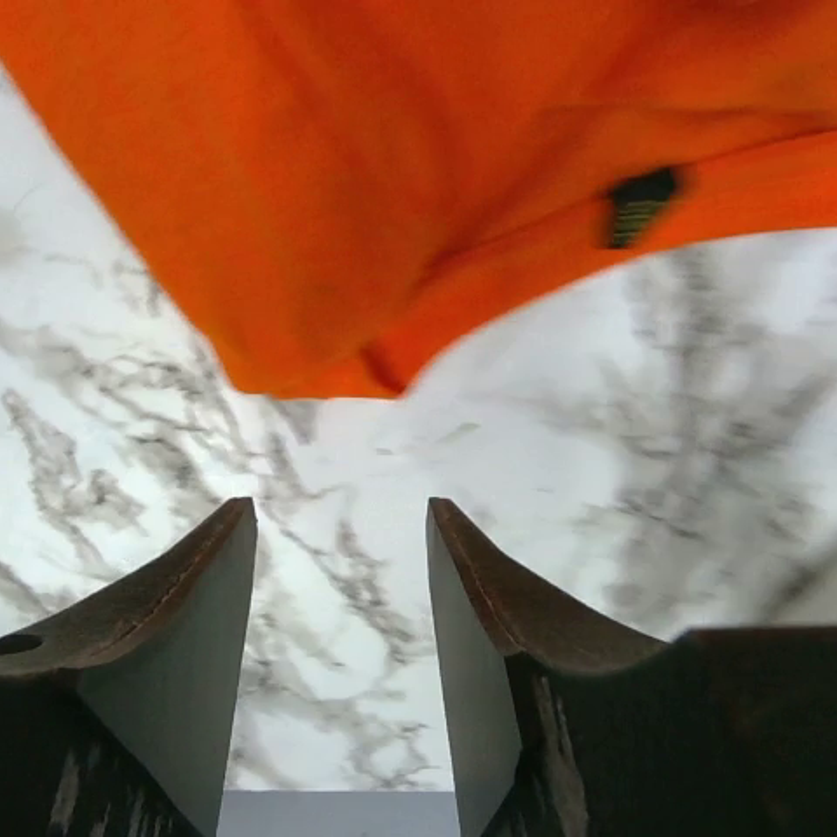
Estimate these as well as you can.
<question>Tell me whether the orange cloth near <346, 178> is left or right of the small dark tag near <639, 199> in the image.</question>
<answer>left</answer>
<question>Given a 1 inch finger opening, is the small dark tag near <639, 199> narrow enough? Answer yes or no.</question>
<answer>yes</answer>
